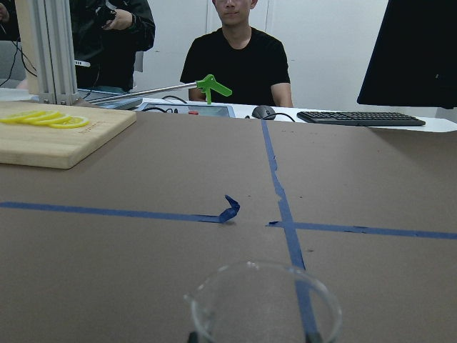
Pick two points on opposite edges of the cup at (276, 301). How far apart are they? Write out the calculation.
Physical span ≈ 9.4 cm
Endpoints: (188, 301), (337, 301)
Span in pixels = 337 - 188 = 149 px
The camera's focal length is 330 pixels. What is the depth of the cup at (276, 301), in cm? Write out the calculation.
Depth = focal length * physical span / span in pixels = 330 * 9.4 / 149 = 20.8 cm
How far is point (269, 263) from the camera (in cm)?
24.2
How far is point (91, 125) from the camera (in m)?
0.484
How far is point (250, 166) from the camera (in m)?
0.423
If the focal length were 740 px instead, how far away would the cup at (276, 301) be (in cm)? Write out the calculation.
Depth = focal length * physical span / span in pixels = 740 * 9.4 / 149 = 46.7 cm
